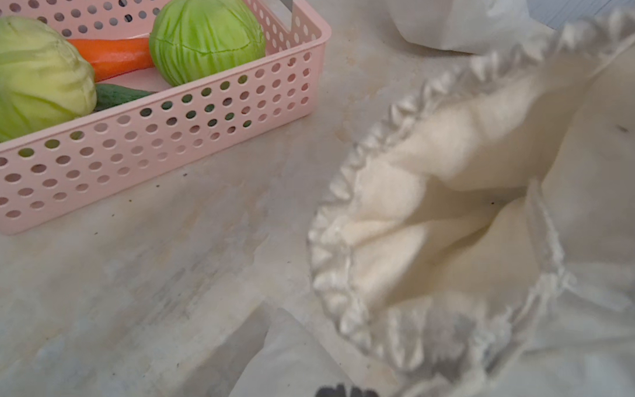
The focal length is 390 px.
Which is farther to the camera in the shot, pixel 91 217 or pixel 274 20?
pixel 274 20

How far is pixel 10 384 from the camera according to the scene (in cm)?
23.9

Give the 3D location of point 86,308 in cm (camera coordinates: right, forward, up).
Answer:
(-14.8, 26.4, -6.6)

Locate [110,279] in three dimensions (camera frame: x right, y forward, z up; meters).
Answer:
(-0.139, 0.275, -0.051)

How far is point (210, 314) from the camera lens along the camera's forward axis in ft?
0.874

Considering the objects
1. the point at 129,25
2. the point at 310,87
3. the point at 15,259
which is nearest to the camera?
the point at 15,259

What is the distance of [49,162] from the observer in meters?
0.257

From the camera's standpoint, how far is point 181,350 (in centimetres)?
25.4

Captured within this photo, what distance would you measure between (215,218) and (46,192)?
0.365 feet

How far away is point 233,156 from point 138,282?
0.390 feet

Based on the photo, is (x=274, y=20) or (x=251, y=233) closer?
(x=251, y=233)

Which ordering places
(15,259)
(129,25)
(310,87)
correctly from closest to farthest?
(15,259), (310,87), (129,25)

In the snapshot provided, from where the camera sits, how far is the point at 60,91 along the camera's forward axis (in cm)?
27.6

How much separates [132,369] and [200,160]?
0.154 meters

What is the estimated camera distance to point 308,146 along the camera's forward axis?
1.155 ft

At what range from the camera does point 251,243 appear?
0.971 ft

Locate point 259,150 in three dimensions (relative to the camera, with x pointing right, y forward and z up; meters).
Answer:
(-0.049, 0.344, 0.039)

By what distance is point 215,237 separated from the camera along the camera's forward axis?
0.297m

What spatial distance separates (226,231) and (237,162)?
0.063m

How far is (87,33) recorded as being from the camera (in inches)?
15.24

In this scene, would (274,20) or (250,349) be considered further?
(274,20)

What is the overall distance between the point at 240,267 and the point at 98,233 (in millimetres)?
105
